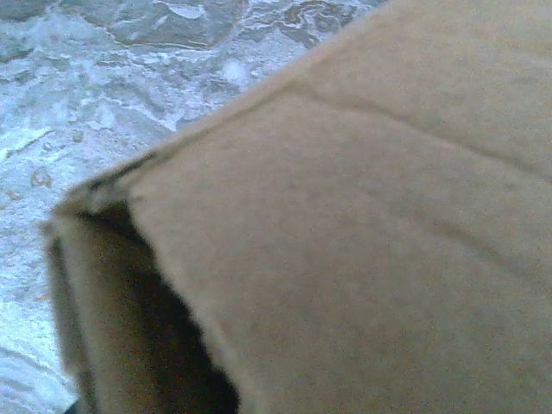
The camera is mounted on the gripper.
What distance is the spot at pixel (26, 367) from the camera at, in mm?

175 mm

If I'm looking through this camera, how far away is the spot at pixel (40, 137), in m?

0.221 m

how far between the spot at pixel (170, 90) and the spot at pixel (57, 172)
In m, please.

0.089 m

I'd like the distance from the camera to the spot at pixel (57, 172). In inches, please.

8.3 in

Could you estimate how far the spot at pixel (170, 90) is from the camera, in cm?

22.6 cm

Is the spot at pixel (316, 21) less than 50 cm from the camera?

yes

